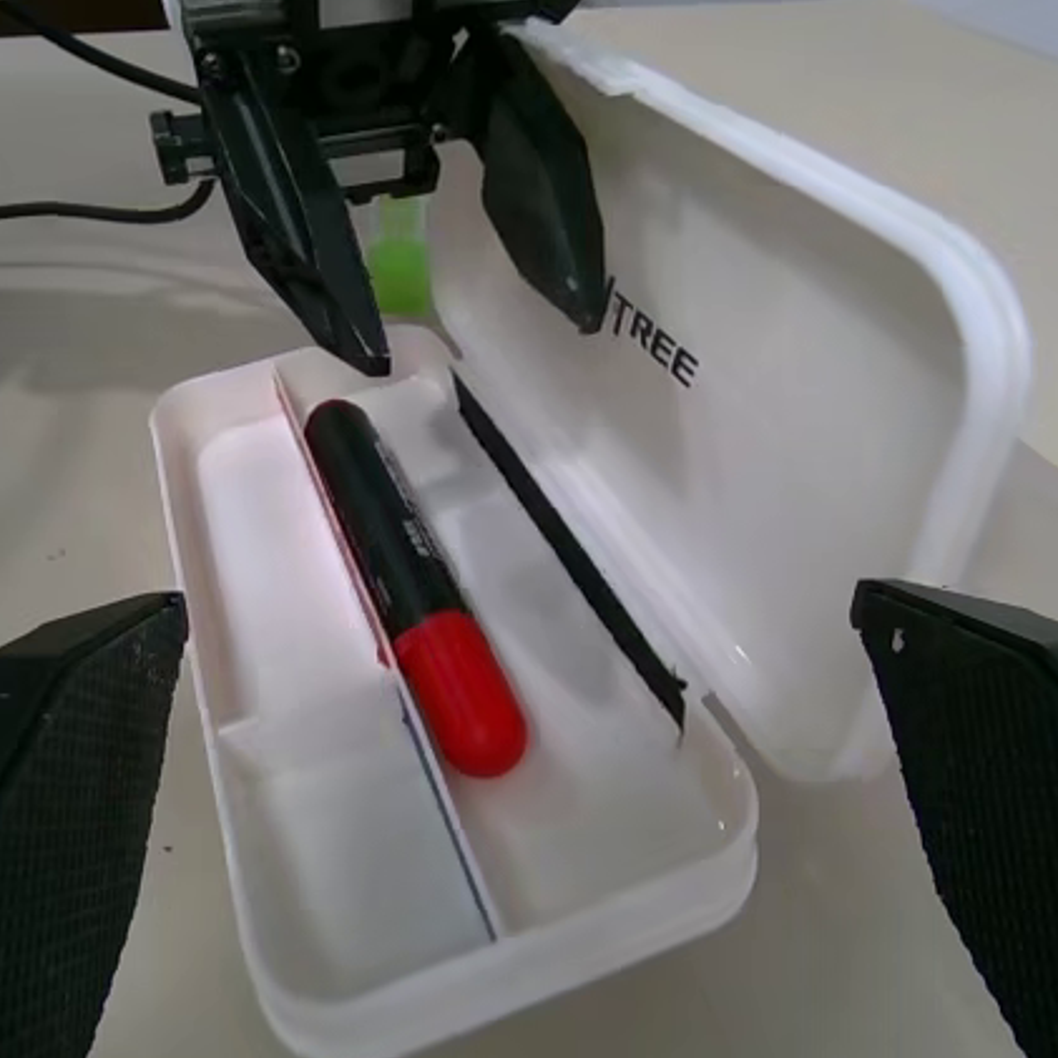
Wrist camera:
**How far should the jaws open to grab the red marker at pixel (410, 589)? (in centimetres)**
2.0 centimetres

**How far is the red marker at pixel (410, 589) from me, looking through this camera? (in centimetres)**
Depth: 22.2 centimetres.

